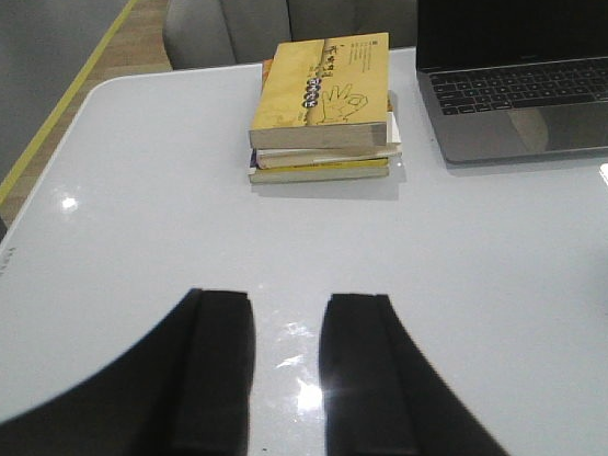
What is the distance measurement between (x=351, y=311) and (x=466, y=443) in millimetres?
38

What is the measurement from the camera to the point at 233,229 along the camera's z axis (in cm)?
54.6

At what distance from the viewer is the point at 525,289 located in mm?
457

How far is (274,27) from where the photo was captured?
3.435 feet

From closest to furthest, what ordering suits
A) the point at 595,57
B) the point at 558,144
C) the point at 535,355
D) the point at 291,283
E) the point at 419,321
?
the point at 535,355, the point at 419,321, the point at 291,283, the point at 558,144, the point at 595,57

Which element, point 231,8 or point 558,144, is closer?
point 558,144

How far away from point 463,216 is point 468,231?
0.070ft

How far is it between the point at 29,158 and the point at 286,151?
1.898 meters

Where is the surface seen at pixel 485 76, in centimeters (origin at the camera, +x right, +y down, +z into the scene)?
(23.6, -19.7, 70.0)

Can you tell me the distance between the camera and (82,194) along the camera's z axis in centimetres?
61.6

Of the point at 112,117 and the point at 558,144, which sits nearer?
the point at 558,144

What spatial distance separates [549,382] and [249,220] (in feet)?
0.995

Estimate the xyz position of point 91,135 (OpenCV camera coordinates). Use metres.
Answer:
(-0.284, -0.124, 0.711)

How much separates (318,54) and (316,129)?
0.167 meters

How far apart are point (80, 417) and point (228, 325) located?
3.7cm

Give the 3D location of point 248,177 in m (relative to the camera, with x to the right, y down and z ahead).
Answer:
(-0.062, -0.056, 0.590)

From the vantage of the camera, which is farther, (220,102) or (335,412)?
(220,102)

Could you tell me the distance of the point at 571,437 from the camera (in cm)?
36.6

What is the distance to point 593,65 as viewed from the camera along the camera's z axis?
69.4cm

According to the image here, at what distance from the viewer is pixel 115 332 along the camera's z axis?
465 millimetres

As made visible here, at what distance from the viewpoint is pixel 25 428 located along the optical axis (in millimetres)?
65

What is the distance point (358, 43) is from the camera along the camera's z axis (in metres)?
0.678

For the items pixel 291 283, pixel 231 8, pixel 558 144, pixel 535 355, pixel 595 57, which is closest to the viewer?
pixel 535 355
